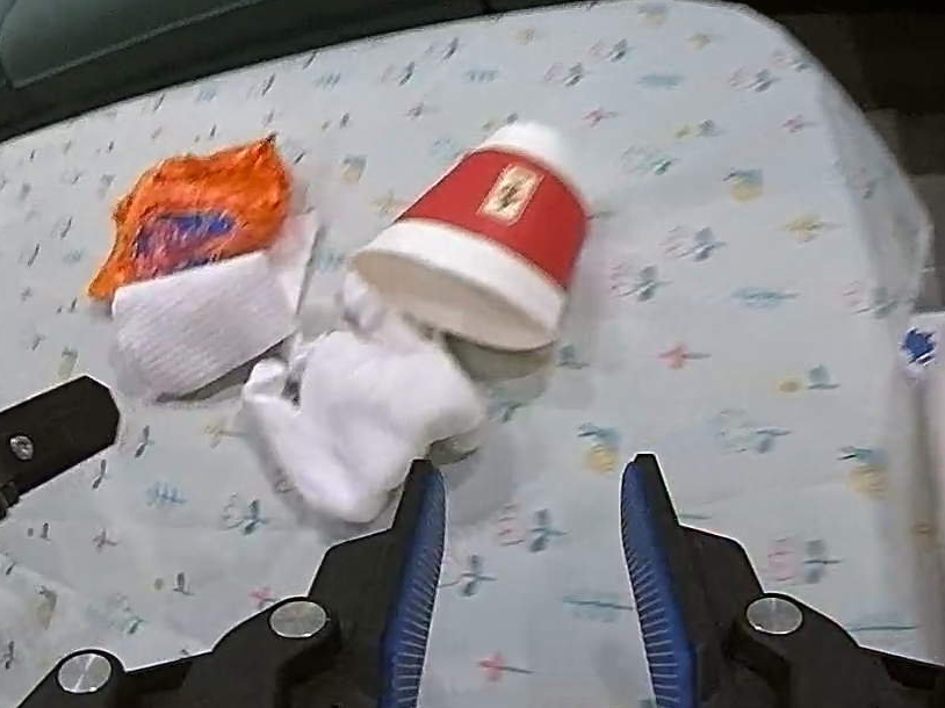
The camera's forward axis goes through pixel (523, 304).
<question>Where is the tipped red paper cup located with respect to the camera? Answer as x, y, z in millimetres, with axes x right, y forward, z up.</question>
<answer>(-14, 271, 28)</answer>
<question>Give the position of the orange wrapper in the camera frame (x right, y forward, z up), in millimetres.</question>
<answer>(-179, 361, 52)</answer>
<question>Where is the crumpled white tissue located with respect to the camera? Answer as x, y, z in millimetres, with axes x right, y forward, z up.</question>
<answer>(-62, 260, -43)</answer>
